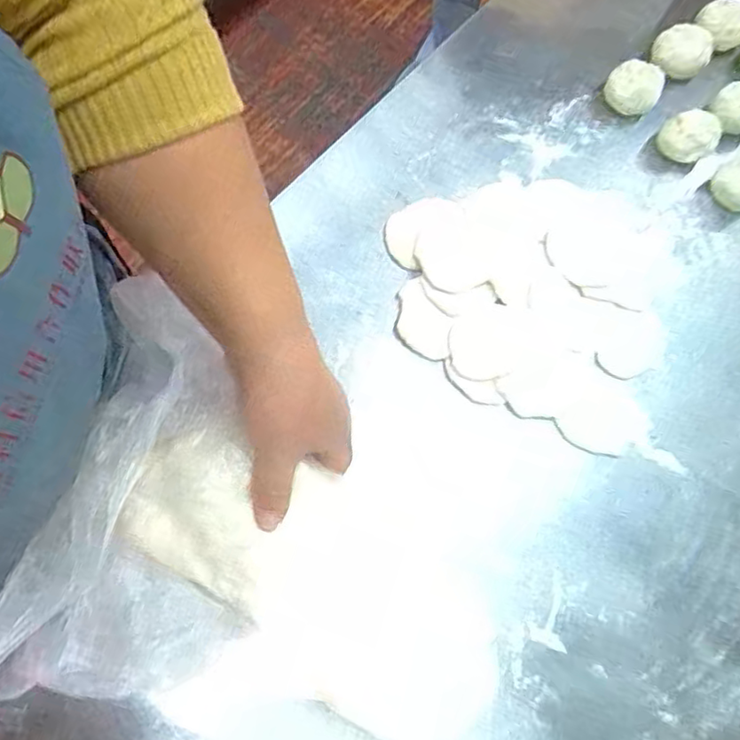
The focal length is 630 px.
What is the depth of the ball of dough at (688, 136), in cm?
47.8
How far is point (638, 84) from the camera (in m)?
0.473
